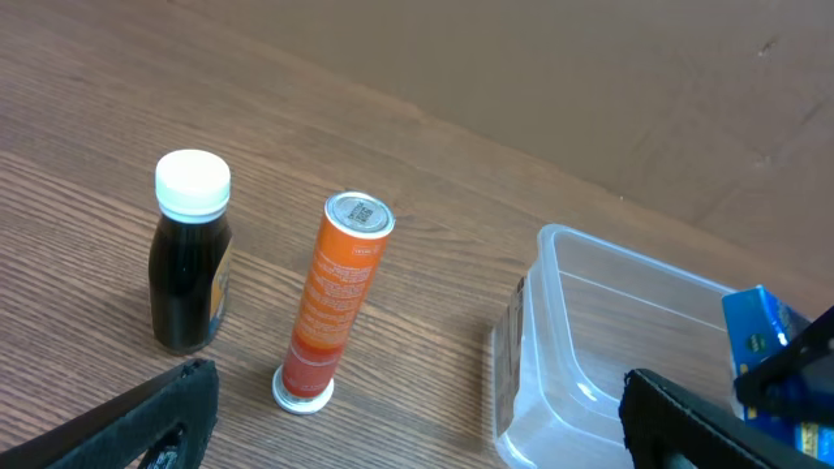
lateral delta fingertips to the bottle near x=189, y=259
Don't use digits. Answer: Left: ten centimetres
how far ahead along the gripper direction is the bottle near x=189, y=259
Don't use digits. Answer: Ten centimetres
